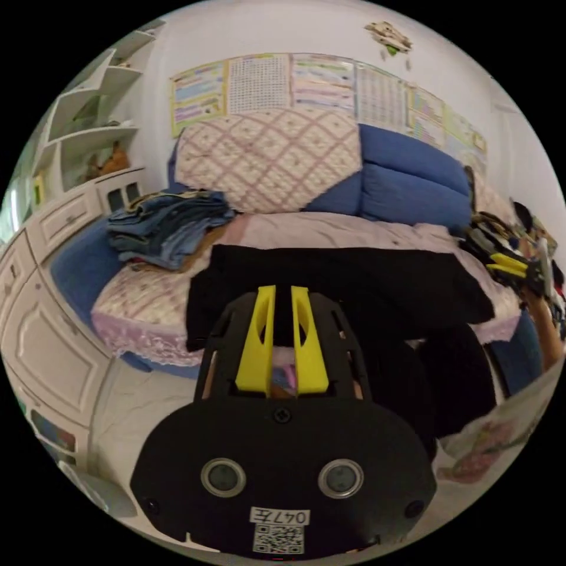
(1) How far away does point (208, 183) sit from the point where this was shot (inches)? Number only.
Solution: 37.1
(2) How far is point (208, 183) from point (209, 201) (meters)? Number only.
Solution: 0.330
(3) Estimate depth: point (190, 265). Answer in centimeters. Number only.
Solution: 67.9
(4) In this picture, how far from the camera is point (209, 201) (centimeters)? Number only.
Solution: 77.4
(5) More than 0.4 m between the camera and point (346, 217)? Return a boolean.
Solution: true
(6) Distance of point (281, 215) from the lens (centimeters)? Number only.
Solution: 104.1
